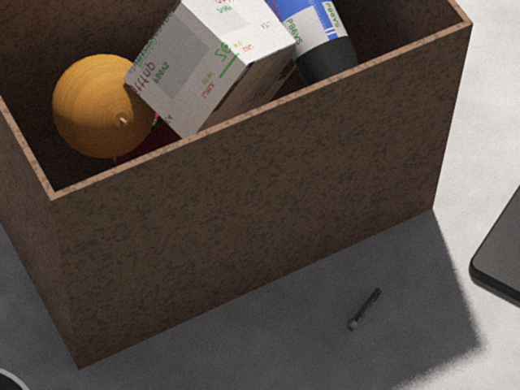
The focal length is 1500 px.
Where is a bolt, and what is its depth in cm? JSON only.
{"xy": [363, 310], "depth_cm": 110.1}
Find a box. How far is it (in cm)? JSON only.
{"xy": [212, 62], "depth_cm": 100.2}
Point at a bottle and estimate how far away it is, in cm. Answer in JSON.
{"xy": [315, 38], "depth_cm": 104.4}
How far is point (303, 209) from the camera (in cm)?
105.7
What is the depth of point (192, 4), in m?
1.004
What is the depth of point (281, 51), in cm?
103.6
